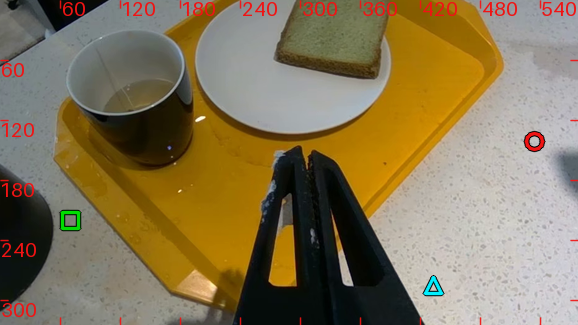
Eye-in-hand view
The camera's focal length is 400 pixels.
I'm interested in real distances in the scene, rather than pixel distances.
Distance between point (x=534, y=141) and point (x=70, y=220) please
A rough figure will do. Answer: The distance is about 437 millimetres.
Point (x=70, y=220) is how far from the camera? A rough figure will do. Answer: Approximately 343 millimetres.
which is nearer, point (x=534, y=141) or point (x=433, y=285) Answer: Point (x=433, y=285) is closest.
